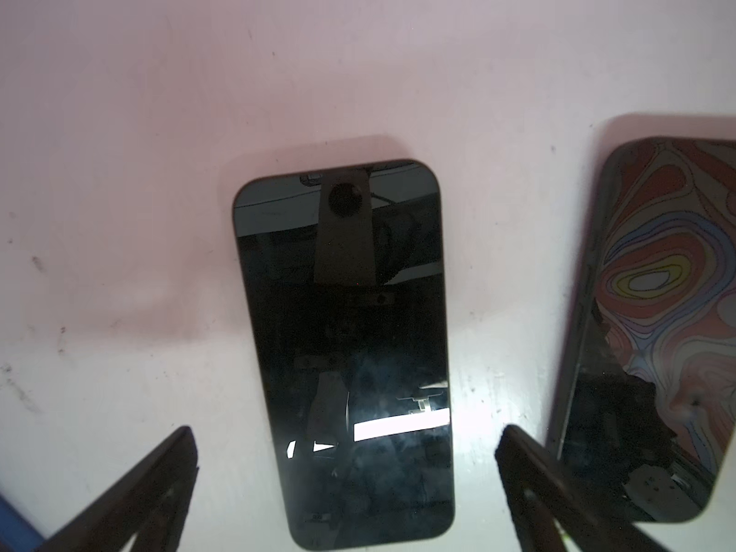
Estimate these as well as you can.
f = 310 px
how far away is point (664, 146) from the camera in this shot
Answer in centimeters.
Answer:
11.4cm
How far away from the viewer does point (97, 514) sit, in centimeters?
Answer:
6.1cm
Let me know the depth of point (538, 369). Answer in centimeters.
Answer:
13.5cm
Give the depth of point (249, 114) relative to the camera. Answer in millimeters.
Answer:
103mm
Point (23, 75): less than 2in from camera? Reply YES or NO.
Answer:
NO
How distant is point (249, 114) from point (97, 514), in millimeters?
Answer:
109mm
